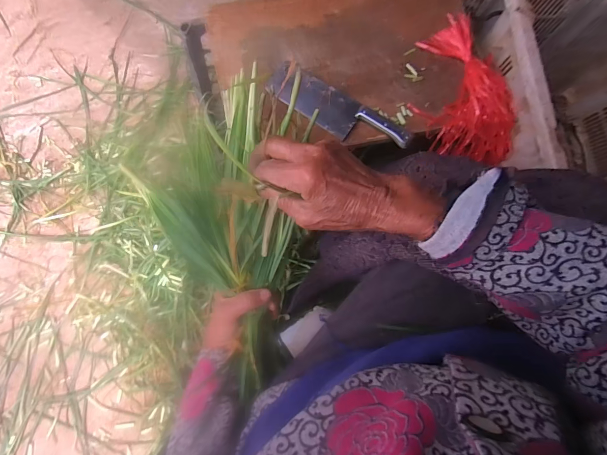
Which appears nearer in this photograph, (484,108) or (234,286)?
(234,286)

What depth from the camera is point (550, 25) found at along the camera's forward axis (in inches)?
31.51

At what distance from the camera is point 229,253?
1.407 feet

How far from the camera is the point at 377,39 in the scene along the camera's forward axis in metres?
0.693

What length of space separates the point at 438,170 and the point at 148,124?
2.495 ft

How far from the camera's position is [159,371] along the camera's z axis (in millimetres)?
745

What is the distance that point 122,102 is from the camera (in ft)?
2.988

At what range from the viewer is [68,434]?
2.371 ft

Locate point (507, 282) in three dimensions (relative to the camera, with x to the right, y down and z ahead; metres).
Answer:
(0.169, 0.046, 0.299)

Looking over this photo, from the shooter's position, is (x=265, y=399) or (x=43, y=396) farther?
(x=43, y=396)

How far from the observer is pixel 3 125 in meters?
0.867

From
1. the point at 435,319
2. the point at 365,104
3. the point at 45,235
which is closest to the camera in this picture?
the point at 435,319

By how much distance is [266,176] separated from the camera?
309 mm

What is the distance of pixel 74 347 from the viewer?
2.474 ft

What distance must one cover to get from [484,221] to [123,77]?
1.027 meters

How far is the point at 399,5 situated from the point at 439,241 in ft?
2.101

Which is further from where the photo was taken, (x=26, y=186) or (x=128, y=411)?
(x=26, y=186)

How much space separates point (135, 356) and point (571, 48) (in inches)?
55.29

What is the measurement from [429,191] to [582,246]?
0.118m

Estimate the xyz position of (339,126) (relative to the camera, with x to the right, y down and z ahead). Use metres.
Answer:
(0.062, -0.185, 0.631)

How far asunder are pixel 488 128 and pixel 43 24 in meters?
1.236

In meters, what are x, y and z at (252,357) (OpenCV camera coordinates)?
(-0.066, 0.163, 0.413)

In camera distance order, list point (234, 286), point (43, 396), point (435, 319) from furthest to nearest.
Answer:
1. point (43, 396)
2. point (234, 286)
3. point (435, 319)
